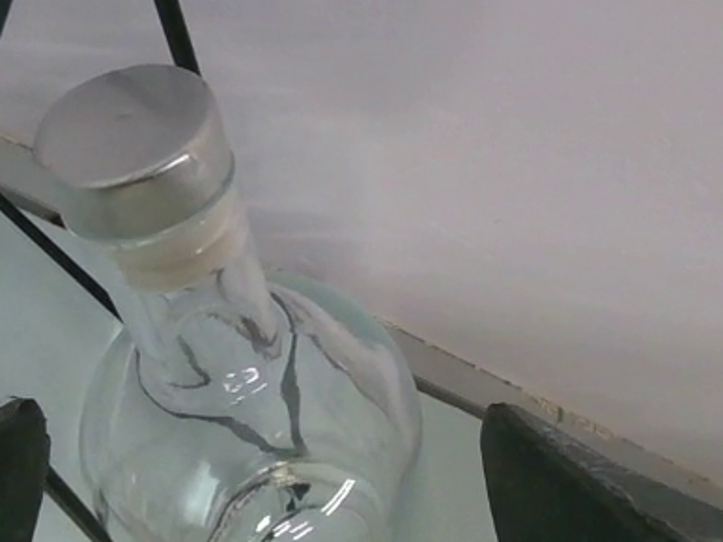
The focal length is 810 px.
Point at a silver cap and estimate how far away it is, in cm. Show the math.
Pixel: (133, 150)
Opposite edges: (60, 184), (218, 115)
Apparent size = √((218 - 60)² + (184 - 115)²) = 172 px
Real size ≈ 2.9 cm
Distance from the camera = focal length · real size / apparent size = 810 · 2.9 / 172 = 13.7 cm
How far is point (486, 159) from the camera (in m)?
0.265
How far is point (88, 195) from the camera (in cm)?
13.4
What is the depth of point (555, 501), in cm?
11.2
